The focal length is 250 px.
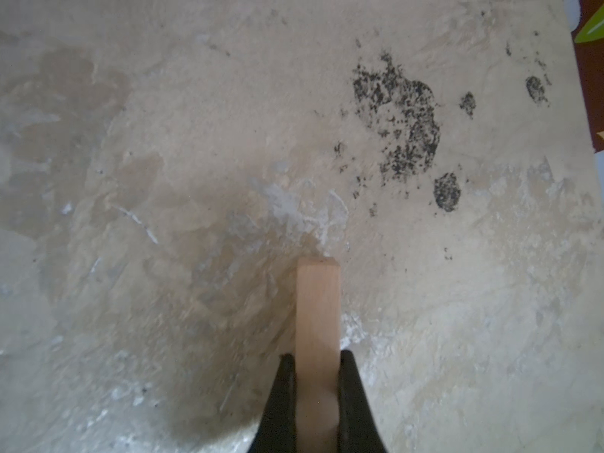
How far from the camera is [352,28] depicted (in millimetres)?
117

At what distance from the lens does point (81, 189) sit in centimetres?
8.7

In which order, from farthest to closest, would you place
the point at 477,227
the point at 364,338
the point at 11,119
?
the point at 477,227, the point at 364,338, the point at 11,119

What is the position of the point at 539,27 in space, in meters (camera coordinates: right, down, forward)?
(0.150, -0.118, 0.155)

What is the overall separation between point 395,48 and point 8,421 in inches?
7.72

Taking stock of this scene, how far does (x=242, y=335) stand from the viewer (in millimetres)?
101

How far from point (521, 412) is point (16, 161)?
10.15 inches

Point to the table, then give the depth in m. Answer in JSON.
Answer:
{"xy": [145, 196], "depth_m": 0.092}

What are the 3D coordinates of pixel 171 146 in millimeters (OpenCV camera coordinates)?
(-47, -27, 94)

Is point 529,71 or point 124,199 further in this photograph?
point 529,71

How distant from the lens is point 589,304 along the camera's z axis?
168 millimetres

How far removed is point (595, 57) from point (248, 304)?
0.341 m

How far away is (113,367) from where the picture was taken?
0.088 meters

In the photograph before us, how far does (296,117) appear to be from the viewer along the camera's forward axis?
0.355ft

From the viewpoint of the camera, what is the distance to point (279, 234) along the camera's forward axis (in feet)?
0.346

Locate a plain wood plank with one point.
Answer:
(317, 306)

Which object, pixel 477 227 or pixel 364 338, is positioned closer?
pixel 364 338

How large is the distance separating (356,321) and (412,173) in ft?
0.238

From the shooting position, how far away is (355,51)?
11.7 cm
